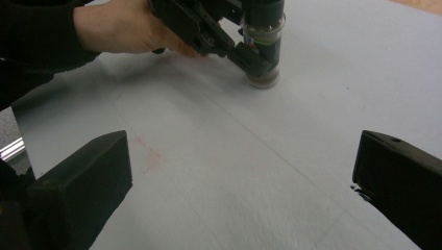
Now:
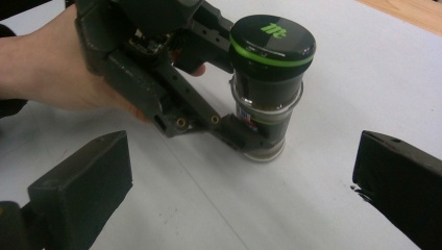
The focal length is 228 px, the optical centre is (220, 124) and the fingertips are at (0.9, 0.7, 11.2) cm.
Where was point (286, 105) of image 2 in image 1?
[275, 27]
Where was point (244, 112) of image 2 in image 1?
[249, 37]
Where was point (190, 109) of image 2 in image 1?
[215, 35]
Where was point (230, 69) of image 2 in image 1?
[239, 20]
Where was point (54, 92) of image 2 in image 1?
[124, 36]
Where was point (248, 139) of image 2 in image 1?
[253, 58]
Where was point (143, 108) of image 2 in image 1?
[185, 37]
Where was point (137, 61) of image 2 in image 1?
[185, 2]
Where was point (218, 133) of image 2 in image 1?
[233, 53]
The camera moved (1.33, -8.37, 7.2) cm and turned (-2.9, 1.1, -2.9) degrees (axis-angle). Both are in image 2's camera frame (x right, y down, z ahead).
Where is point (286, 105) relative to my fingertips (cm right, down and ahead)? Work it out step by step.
In image 1: (275, 27)
Lens distortion: small
Without the rotation = (275, 27) rotated by (2.9, -1.1, 2.9) degrees = (277, 16)
Disparity in y = 16 - 105 = -89 px
Pixels from centre = 16 - 124 = -108 px
Depth = (focal length × move down - pixels from centre × move ahead) / disparity = (228 × (-8.37) - (-108) × 7.2) / (-89) = (-1908.36 - (-777.6)) / (-89) = -1130.76 / (-89) = 12.7 cm
Right of the camera = (x - centre x) × depth / focal length = (286 - 220) × 12.7 / 228 = 3.7 cm
Down from the camera = (y - centre y) × depth / focal length = (105 - 124) × 12.7 / 228 = -1.1 cm
From the fingertips = (right, down, depth) - fingertips = (3.7, -1.1, 12.7) - (0.9, 0.7, 11.2) = (2.8, -1.8, 1.5) cm
Would the fingertips close on that exact spot? no
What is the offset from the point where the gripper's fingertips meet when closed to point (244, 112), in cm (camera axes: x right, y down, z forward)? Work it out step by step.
In image 1: (249, 37)
Lens distortion: small
Without the rotation = (249, 37) rotated by (2.9, -1.1, 2.9) degrees = (250, 25)
Disparity in y = 25 - 112 = -87 px
Pixels from centre = 25 - 124 = -99 px
Depth = (focal length × move down - pixels from centre × move ahead) / disparity = (228 × (-8.37) - (-99) × 7.2) / (-87) = (-1908.36 - (-712.8)) / (-87) = -1195.56 / (-87) = 13.7 cm
Right of the camera = (x - centre x) × depth / focal length = (244 - 220) × 13.7 / 228 = 1.4 cm
Down from the camera = (y - centre y) × depth / focal length = (112 - 124) × 13.7 / 228 = -0.7 cm
From the fingertips = (right, down, depth) - fingertips = (1.4, -0.7, 13.7) - (0.9, 0.7, 11.2) = (0.5, -1.4, 2.5) cm
Would the fingertips close on that exact spot? no
